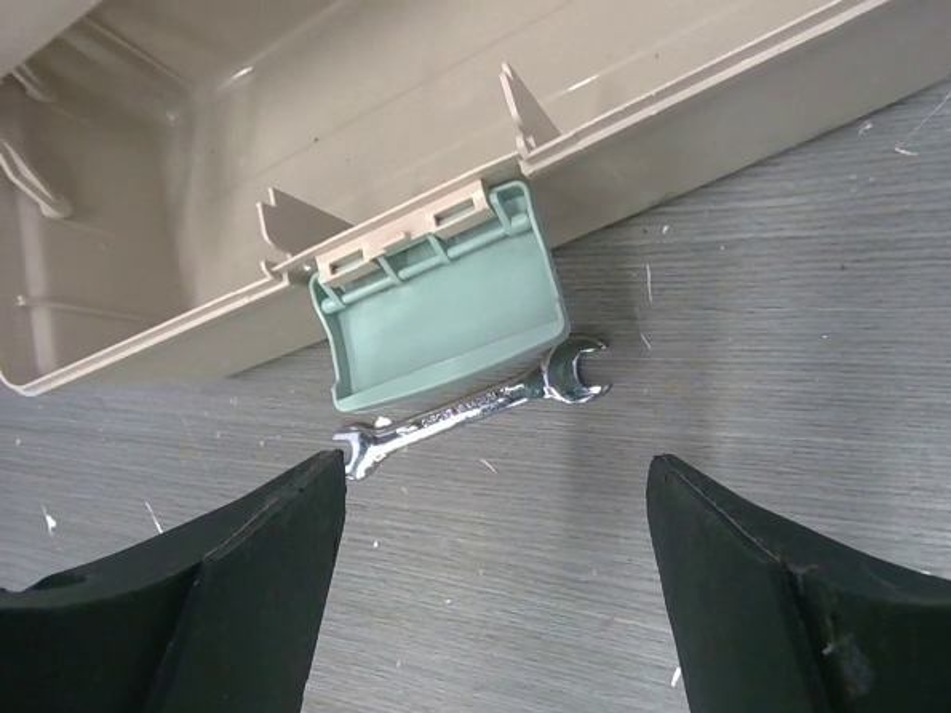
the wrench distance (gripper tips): 0.146 m
